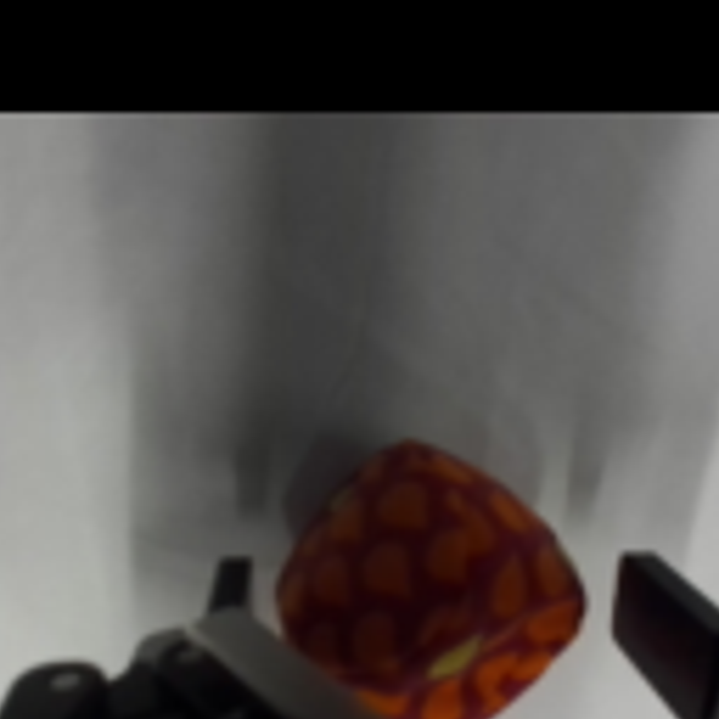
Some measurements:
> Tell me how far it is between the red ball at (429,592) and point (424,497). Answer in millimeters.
20mm
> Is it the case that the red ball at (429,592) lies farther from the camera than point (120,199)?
no
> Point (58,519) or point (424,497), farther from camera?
point (58,519)
